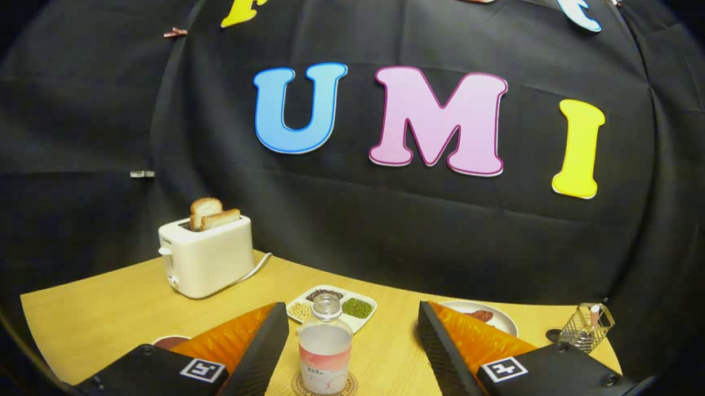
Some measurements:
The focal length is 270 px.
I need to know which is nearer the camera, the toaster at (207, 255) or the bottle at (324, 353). The bottle.
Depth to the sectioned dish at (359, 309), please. 19.5 in.
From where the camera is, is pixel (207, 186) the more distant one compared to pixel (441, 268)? Yes.
